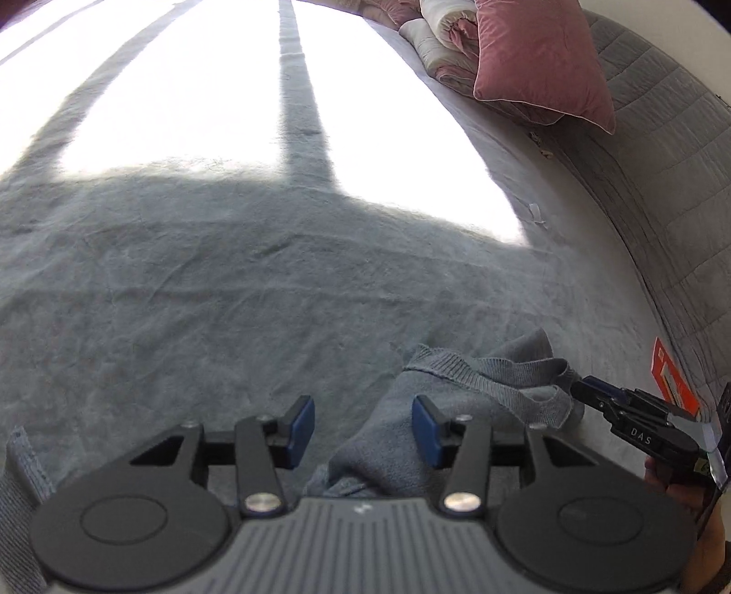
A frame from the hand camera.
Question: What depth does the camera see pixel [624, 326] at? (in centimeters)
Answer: 49.6 centimeters or so.

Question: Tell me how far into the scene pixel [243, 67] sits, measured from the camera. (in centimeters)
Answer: Somewhere near 37.4 centimeters.

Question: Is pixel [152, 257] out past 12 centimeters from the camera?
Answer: yes

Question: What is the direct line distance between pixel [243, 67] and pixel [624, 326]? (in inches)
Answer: Around 30.2 inches, point to point.

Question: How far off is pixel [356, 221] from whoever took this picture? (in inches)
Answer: 11.8 inches from the camera.

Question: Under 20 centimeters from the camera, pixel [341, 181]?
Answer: no

